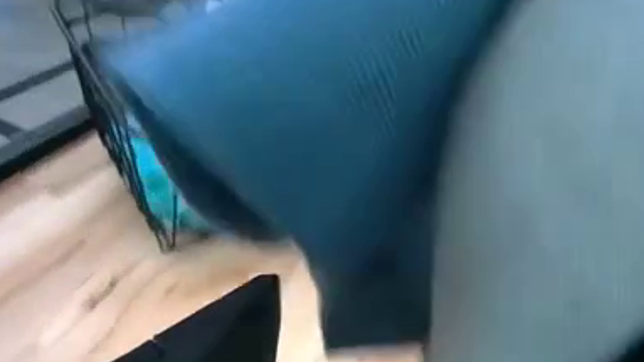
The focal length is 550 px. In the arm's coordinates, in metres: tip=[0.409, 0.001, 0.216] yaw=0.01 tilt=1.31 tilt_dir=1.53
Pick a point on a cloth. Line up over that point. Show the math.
Cloth: at (622, 95)
Spot straight below the gripper: (423, 299)
Gap right in the image ≈ 0.012 m
Gap up in the image ≈ -0.015 m (measured in the arm's xy plane; from this camera angle, the point appears above the landing spot)
Image right, in the arm's axes = (cos(yaw), sin(yaw)) = (cos(0.01), sin(0.01)) = (1.000, 0.010)
Image up, in the arm's axes = (-sin(yaw), cos(yaw)) = (-0.010, 1.000)
Move = gap right · image right + gap up · image up = 0.012 · (1.000, 0.010) + (-0.015) · (-0.010, 1.000) = (0.012, -0.015) m
New position = tip + move = (0.409, 0.001) + (0.012, -0.015) = (0.421, -0.014) m
Length of the move = √(0.012² + (-0.015)²) = 0.019 m
Lined up before moving (within 0.02 m)? 0.019 < 0.02, so yes
